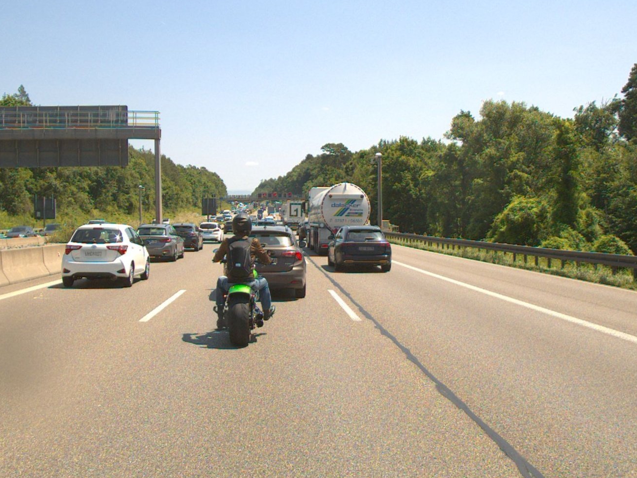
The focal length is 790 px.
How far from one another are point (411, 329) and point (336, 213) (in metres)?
25.8

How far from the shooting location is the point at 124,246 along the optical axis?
18.9 m

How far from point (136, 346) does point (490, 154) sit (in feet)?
202

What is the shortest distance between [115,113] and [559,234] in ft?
103

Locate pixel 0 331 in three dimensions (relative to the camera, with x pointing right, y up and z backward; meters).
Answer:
(-4.62, -1.28, -11.39)

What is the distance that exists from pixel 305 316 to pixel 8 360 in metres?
5.64

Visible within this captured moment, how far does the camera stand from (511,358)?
953cm

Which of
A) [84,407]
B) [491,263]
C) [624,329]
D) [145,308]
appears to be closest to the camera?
[84,407]

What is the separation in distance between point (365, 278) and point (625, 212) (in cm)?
4230

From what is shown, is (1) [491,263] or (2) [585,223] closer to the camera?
(1) [491,263]

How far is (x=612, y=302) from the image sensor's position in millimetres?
16531

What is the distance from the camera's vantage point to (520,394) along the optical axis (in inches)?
293

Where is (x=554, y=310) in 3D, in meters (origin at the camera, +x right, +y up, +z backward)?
(4.36, -1.26, -14.79)

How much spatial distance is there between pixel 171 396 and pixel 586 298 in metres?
12.3

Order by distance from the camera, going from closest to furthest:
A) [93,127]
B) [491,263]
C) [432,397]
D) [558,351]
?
1. [432,397]
2. [558,351]
3. [491,263]
4. [93,127]

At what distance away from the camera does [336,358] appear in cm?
933

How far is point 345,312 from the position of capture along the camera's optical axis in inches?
557

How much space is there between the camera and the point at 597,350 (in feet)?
33.0

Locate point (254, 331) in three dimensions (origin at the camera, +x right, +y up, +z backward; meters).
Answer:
(-0.84, -1.15, -10.38)

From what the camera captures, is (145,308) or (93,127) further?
(93,127)

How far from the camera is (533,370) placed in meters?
8.66

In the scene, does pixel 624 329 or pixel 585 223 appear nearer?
pixel 624 329

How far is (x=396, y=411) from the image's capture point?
681 cm
